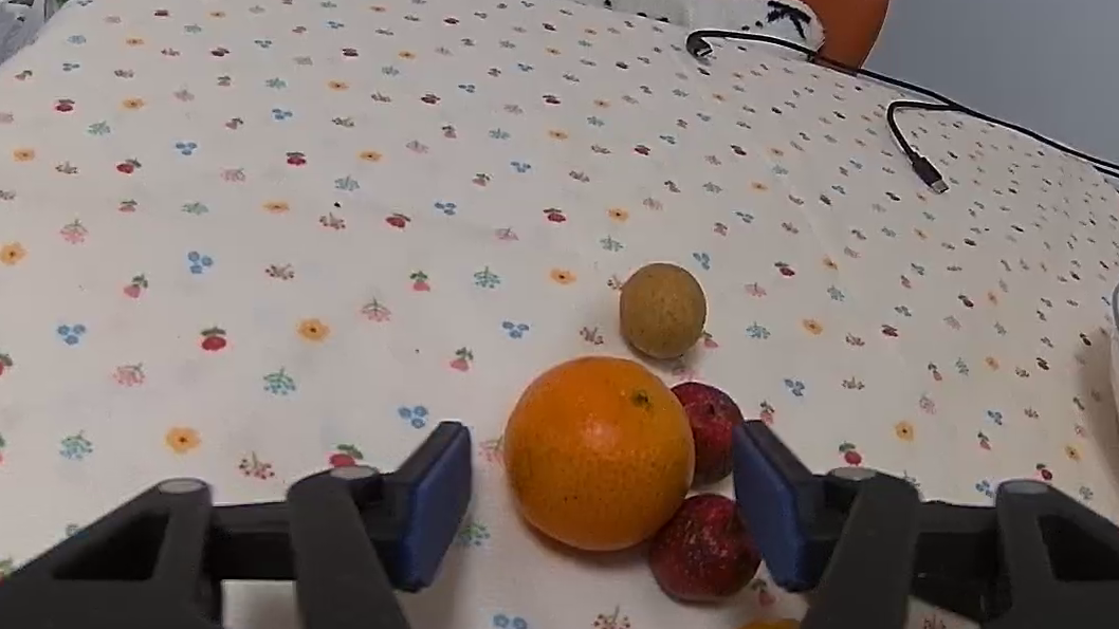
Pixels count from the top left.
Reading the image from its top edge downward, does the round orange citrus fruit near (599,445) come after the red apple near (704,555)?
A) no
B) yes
A
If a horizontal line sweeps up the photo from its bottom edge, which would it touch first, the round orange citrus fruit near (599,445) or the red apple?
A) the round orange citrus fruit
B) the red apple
B
